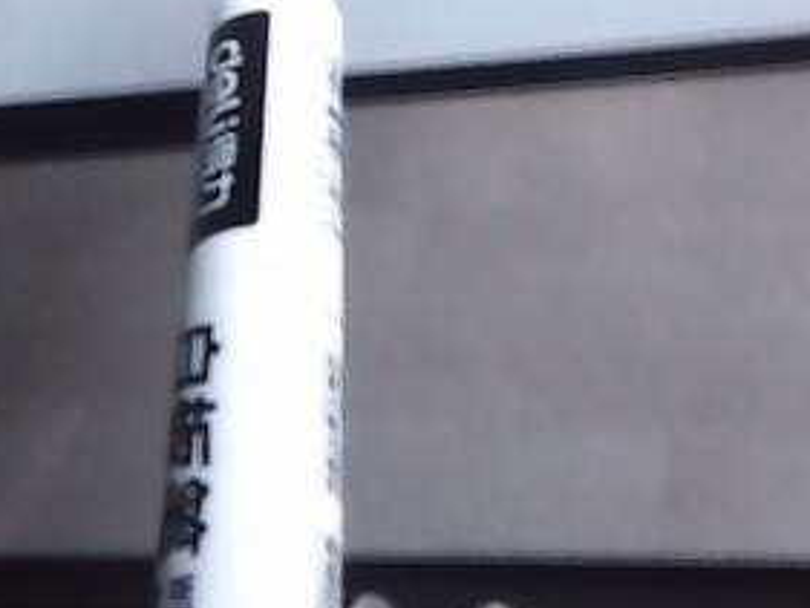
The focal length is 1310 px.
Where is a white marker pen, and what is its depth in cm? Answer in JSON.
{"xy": [252, 522], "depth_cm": 9.5}
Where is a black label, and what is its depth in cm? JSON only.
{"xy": [226, 200], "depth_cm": 11.4}
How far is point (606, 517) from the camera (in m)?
1.111
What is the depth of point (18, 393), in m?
1.353
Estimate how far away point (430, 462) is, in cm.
119.9
